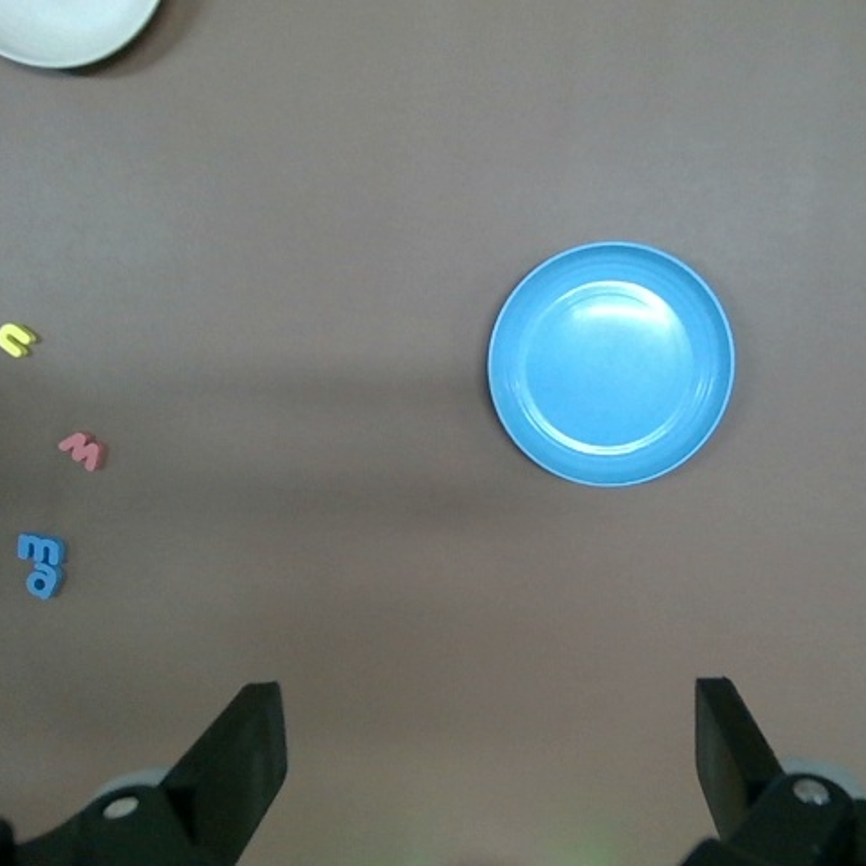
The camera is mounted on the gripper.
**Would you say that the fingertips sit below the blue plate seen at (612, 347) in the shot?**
Yes.

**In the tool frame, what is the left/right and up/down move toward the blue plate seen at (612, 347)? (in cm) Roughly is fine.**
Lining up the fingers on the blue plate means moving them 8cm to the right and 8cm up.

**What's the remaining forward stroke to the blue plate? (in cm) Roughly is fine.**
The forward offset of the blue plate from the gripper's fingertips along the gripper's axis is 42cm.

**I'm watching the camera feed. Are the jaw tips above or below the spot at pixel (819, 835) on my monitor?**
The jaw tips appear above the spot at pixel (819, 835) in the picture.

